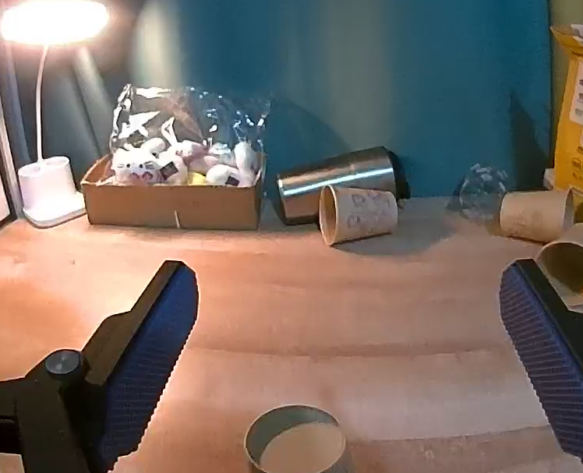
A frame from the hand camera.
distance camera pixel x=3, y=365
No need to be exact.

roughly 40 centimeters

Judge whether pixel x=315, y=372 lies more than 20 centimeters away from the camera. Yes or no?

yes

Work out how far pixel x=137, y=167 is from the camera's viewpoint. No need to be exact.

roughly 61 centimeters

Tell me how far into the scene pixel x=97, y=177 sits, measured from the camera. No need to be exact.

roughly 68 centimeters

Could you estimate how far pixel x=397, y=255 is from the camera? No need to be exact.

roughly 56 centimeters

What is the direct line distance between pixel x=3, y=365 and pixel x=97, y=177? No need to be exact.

roughly 36 centimeters

